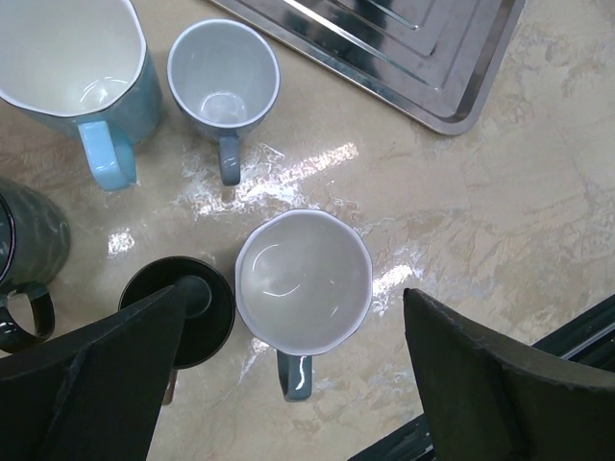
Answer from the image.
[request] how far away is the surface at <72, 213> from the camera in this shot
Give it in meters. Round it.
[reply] Somewhere near 0.29 m.
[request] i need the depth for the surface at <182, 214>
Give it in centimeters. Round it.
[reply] Estimated at 31 cm.
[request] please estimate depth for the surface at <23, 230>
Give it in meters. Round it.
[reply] About 0.21 m from the camera.
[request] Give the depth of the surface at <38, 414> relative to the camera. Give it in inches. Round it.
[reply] 3 in.
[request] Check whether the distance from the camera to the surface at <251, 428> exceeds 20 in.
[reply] No
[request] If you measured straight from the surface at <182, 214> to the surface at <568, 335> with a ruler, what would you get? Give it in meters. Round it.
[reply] approx 0.41 m
